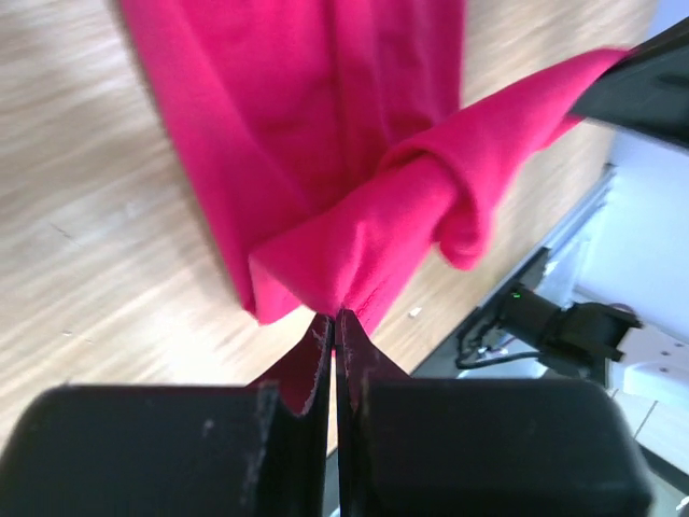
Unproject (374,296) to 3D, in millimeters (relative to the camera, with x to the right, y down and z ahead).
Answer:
(11, 14, 165)

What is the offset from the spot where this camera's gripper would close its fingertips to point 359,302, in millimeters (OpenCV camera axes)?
(8, -3, 4)

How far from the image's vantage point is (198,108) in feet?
0.552

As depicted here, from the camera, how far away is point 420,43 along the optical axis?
238 mm

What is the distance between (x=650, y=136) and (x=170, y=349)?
25.7 cm

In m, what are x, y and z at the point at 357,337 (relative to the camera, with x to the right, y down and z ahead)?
(0.003, 0.020, 0.110)

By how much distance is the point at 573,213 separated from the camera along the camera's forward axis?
61.9 centimetres

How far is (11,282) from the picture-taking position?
15.3cm

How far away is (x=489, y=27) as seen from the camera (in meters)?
0.282

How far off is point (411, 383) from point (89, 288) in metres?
0.179

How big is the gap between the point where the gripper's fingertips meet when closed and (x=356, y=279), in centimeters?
1.4

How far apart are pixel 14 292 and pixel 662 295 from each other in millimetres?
891

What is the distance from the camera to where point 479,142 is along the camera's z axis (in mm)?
161

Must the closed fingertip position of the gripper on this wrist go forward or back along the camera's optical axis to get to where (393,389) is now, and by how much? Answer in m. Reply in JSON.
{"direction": "back", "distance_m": 0.116}

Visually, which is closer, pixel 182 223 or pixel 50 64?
pixel 50 64

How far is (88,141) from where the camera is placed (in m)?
0.150

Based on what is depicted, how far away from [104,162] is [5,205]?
34mm

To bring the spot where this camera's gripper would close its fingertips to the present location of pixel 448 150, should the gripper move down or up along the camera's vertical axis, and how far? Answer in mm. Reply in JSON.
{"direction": "up", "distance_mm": 60}

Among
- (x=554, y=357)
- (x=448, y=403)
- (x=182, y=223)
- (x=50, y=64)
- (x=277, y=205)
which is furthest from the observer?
(x=554, y=357)

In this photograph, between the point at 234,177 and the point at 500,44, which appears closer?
the point at 234,177

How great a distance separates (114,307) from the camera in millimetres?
185

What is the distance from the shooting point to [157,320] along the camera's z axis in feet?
0.669

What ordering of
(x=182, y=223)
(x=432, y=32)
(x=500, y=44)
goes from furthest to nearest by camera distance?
1. (x=500, y=44)
2. (x=432, y=32)
3. (x=182, y=223)

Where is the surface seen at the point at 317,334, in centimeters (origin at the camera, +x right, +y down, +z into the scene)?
(-0.8, 2.0, 11.3)

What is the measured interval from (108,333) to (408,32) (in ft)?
0.708

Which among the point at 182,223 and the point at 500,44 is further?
the point at 500,44

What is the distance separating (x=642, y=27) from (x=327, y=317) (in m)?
0.565
